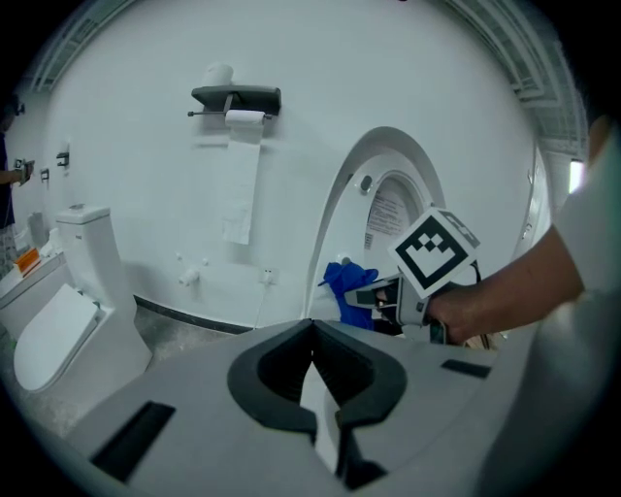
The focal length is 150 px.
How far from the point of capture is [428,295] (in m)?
0.11

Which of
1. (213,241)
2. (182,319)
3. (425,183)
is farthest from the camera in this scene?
(182,319)

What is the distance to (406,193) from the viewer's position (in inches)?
14.13

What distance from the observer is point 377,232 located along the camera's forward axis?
36.5 cm

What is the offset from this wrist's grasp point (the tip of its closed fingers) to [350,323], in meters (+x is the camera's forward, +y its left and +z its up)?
(0.115, -0.059, -0.074)

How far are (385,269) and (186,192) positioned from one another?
732mm

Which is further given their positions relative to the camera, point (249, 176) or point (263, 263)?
point (263, 263)

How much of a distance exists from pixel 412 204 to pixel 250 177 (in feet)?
1.62

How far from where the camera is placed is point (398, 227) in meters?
0.37

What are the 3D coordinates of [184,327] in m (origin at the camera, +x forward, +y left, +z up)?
(0.636, 0.733, -0.466)

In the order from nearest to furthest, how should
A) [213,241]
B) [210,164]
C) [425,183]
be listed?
[425,183] → [210,164] → [213,241]

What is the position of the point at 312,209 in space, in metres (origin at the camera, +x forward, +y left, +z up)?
(0.504, -0.008, 0.136)

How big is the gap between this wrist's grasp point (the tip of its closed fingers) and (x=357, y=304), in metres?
0.12

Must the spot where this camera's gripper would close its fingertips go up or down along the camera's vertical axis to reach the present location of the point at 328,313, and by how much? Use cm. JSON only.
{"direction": "down", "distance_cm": 8.1}

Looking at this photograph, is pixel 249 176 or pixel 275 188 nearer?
pixel 249 176

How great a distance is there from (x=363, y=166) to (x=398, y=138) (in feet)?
0.57

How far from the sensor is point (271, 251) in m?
0.55

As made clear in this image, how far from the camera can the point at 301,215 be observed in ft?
1.67

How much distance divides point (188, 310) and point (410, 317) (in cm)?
97.4

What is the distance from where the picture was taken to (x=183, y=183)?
423mm

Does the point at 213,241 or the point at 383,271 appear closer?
the point at 383,271

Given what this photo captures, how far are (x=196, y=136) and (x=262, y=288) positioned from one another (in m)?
0.66

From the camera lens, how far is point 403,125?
40.5cm

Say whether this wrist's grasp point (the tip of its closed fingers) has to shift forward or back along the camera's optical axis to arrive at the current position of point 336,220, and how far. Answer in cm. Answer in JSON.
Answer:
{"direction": "forward", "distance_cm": 15.9}

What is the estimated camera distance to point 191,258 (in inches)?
21.08

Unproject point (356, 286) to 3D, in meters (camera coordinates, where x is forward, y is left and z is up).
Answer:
(0.230, -0.075, -0.064)

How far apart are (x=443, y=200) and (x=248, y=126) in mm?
601
